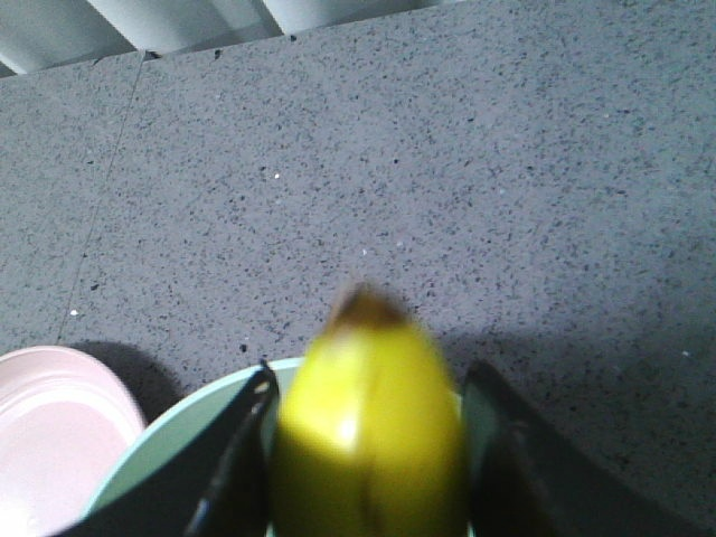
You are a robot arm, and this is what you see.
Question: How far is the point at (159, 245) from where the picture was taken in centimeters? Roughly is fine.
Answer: 36

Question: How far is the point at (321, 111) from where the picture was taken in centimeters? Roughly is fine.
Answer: 35

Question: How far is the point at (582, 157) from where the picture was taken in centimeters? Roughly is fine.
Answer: 28

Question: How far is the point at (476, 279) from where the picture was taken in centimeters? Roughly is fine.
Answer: 28

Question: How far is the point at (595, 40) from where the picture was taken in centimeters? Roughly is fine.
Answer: 31

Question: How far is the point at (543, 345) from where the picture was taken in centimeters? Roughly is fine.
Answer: 25

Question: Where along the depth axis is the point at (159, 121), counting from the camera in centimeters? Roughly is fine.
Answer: 40

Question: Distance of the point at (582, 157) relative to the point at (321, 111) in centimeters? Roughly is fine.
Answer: 16

